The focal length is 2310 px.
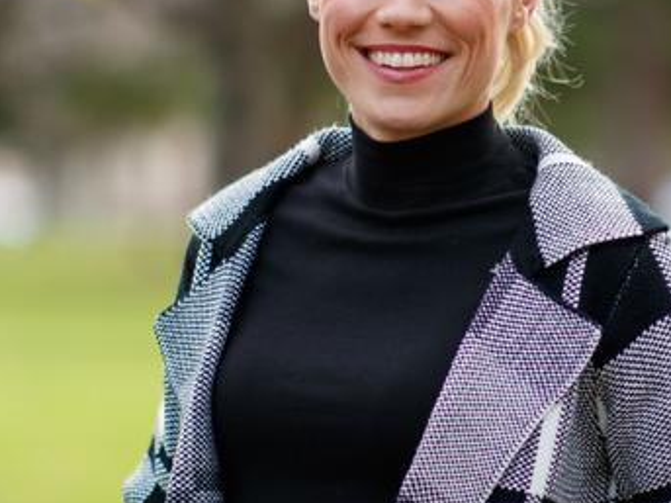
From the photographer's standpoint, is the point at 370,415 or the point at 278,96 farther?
the point at 278,96

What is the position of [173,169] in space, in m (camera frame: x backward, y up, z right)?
(-76.43, 2.72, -5.37)

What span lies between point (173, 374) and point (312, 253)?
229 mm

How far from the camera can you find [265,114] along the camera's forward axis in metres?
8.23

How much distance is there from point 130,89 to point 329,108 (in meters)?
10.6

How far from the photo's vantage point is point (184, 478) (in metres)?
2.65

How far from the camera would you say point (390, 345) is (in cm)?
255

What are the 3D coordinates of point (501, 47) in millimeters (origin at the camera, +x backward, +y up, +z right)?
(-2586, 226, 185)

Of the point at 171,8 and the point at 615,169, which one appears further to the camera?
the point at 615,169

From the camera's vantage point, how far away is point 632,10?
31266 millimetres

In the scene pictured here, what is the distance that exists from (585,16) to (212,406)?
29882 mm

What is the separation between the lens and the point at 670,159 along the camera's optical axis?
112ft

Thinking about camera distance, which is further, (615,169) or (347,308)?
(615,169)

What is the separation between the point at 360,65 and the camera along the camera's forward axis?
2.59m

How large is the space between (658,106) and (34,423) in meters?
17.0

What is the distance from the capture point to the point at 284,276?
2.73 metres

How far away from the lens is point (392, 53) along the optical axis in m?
2.56

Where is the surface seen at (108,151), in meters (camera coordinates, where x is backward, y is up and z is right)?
(-57.61, 2.49, -5.66)

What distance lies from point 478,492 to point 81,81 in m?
35.0

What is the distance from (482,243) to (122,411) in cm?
1614

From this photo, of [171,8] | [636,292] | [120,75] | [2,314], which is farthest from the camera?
[120,75]

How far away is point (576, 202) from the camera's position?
252cm

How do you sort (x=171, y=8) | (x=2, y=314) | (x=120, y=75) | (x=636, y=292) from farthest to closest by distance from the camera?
(x=120, y=75) > (x=2, y=314) > (x=171, y=8) > (x=636, y=292)
